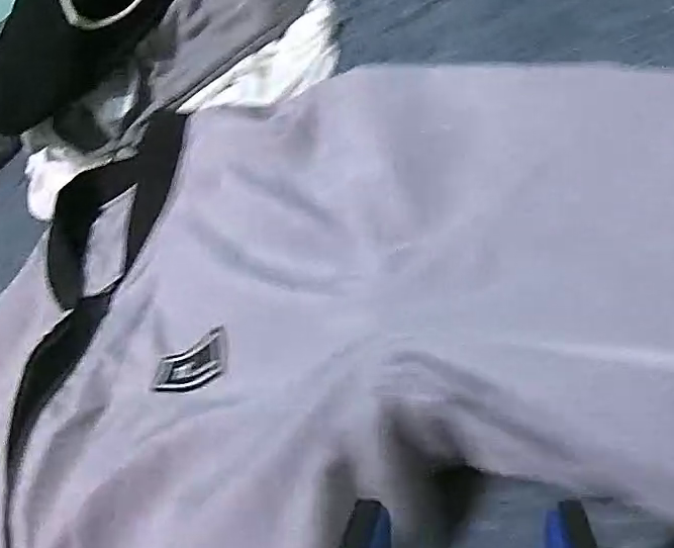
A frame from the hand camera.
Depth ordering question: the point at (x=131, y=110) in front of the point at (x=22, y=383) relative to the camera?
no
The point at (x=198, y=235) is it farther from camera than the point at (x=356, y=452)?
yes
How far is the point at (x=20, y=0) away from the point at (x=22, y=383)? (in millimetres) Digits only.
425
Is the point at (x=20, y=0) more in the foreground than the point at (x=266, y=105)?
no
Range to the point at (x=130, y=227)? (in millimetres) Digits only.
426
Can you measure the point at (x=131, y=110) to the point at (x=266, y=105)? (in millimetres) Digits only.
237
